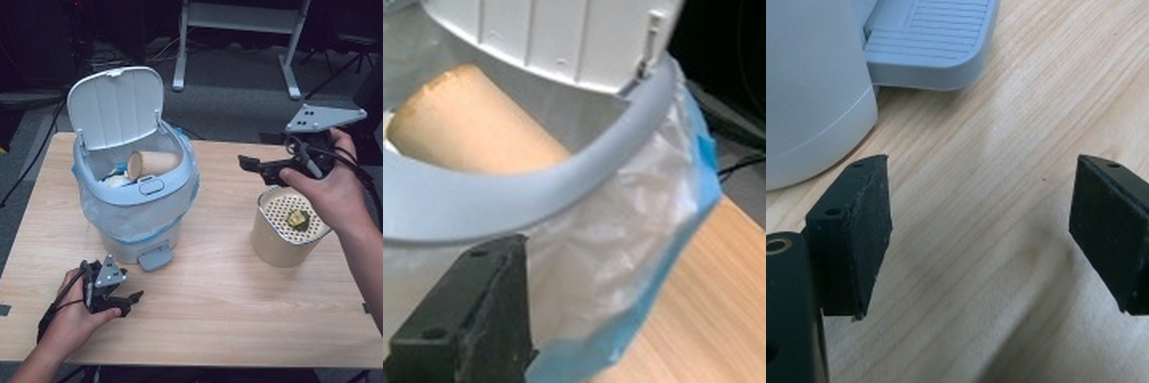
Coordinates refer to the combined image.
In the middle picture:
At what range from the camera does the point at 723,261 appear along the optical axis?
521 mm

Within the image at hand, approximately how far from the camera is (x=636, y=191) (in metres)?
0.24

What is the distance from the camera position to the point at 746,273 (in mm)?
512

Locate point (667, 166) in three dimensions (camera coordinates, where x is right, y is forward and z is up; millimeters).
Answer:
(42, 252, 11)

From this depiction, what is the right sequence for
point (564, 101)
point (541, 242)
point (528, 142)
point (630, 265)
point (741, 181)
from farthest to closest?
1. point (741, 181)
2. point (564, 101)
3. point (528, 142)
4. point (630, 265)
5. point (541, 242)

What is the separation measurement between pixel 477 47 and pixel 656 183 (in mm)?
157

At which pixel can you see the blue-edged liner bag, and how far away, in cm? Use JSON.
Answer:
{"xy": [664, 232], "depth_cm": 24.8}

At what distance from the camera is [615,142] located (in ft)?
0.76

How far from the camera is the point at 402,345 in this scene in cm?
6.7

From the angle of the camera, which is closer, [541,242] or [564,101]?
[541,242]

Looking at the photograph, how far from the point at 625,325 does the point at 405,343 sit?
20.5 centimetres

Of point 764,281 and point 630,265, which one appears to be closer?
point 630,265

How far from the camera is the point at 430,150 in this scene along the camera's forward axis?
268 mm

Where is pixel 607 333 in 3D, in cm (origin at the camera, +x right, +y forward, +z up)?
(1.6, 25.7, -6.6)

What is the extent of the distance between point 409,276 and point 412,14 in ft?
0.65

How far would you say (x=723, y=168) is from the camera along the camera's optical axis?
170.3cm

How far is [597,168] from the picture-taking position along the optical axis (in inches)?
8.69

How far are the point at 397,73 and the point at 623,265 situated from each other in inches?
7.84
